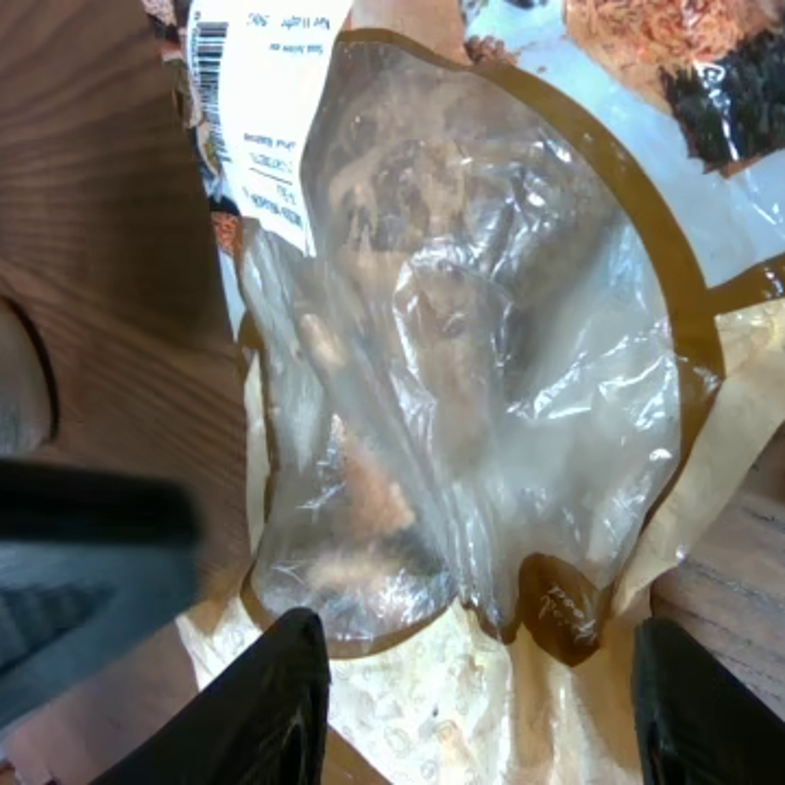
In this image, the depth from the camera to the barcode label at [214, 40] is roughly 122 mm.
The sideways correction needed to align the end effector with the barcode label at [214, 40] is 49 mm left.
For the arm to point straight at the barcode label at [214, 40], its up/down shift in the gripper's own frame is 76 mm up.
